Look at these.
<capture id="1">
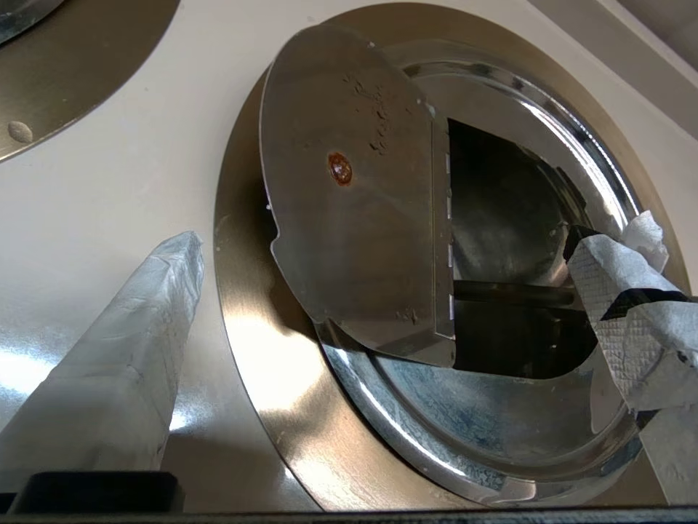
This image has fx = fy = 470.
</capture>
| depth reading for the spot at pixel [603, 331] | 4.0 inches |
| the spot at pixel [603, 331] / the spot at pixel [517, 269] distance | 5.3 inches |
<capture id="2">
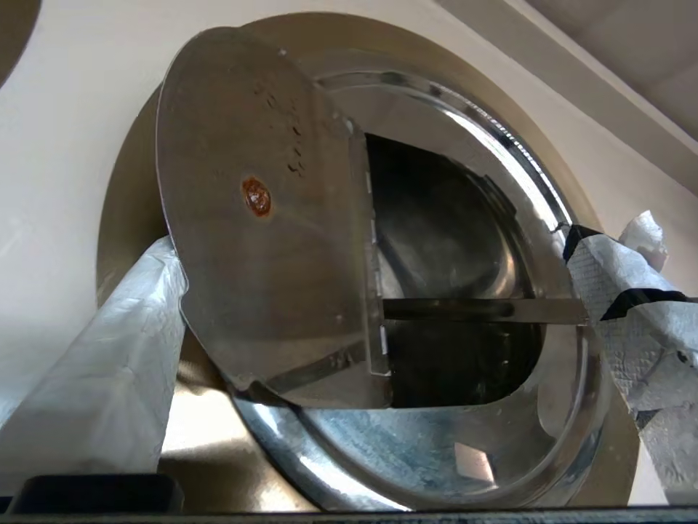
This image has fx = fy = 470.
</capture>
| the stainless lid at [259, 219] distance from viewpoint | 5.8 inches |
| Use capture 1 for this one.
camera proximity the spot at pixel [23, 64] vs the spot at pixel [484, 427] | the spot at pixel [23, 64] |
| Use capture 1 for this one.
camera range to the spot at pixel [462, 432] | 7.7 inches |
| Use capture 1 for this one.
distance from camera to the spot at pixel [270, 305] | 7.0 inches |
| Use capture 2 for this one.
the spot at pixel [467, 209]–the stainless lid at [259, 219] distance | 5.1 inches |
